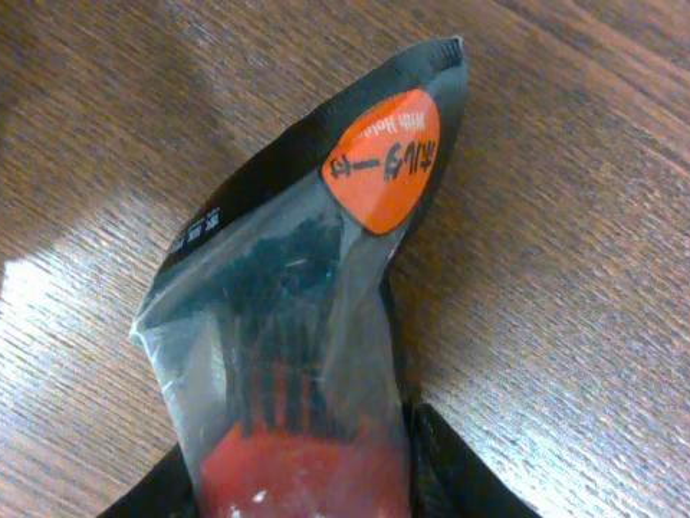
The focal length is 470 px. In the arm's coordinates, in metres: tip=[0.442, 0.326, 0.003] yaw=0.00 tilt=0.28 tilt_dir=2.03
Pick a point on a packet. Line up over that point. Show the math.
Packet: pixel (263, 331)
Where the gripper would land: (321, 428)
Error right in the image ≈ -0.008 m
Error up in the image ≈ 0.024 m
Image right, in the arm's axes = (cos(yaw), sin(yaw)) = (cos(0.00), sin(0.00)) = (1.000, 0.000)
Image up, in the arm's axes = (-sin(yaw), cos(yaw)) = (0.000, 1.000)
Move = error right * image right + error up * image up = -0.008 * (1.000, 0.000) + 0.024 * (0.000, 1.000) = (-0.008, 0.024) m
Goal = tip + move = (0.442, 0.326) + (-0.008, 0.024) = (0.434, 0.350) m
Distance to move = sqrt((-0.008)^2 + 0.024^2) = 0.025 m
Lined up to begin with (within 0.02 m)? 0.025 >= 0.02, so no
